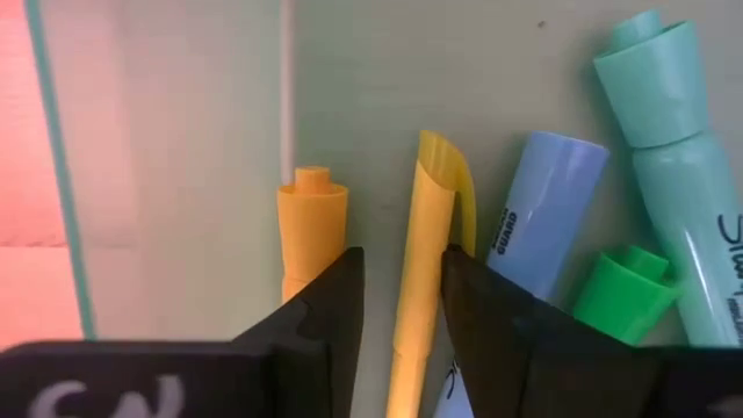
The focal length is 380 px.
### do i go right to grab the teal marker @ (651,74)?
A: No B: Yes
B

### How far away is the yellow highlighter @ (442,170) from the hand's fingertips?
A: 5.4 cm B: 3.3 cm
B

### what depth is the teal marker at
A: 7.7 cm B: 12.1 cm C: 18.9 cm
A

